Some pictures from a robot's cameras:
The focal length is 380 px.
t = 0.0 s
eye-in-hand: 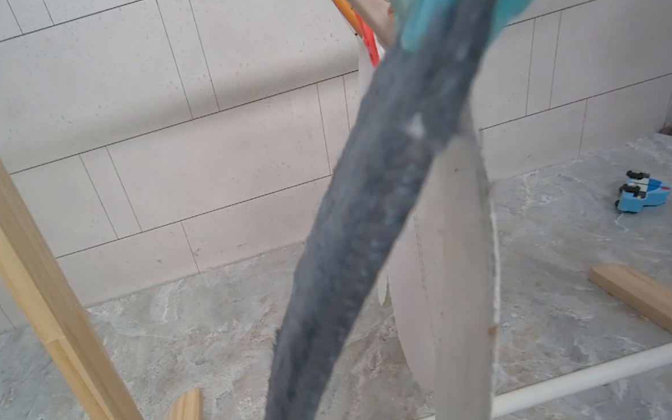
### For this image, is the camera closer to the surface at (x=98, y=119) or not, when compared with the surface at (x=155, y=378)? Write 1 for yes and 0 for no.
0

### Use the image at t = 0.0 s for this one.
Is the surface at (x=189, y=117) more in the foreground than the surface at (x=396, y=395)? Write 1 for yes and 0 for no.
0

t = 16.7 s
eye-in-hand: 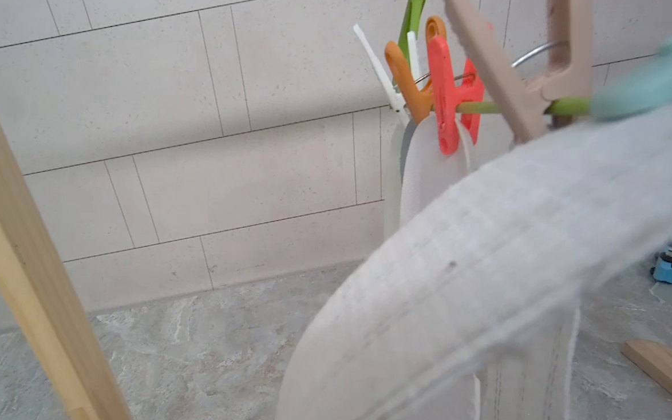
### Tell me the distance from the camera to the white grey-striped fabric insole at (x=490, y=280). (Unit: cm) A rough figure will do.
About 6 centimetres from the camera.

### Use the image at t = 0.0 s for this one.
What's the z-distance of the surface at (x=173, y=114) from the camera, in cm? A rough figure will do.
Maybe 50 centimetres.

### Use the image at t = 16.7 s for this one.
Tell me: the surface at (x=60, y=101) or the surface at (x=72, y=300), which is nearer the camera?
That's the surface at (x=72, y=300).

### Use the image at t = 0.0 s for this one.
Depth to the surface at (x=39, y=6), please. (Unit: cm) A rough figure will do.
43 centimetres.

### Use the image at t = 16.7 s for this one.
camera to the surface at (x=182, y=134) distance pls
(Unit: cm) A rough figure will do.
The surface at (x=182, y=134) sits about 48 centimetres away.

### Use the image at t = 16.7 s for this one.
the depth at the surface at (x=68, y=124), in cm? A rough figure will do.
That's 45 centimetres.

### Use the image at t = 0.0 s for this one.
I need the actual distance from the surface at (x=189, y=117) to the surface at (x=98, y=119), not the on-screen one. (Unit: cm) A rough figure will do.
It's about 12 centimetres.

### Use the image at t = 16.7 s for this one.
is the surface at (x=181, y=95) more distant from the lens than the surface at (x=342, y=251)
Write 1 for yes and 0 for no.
0

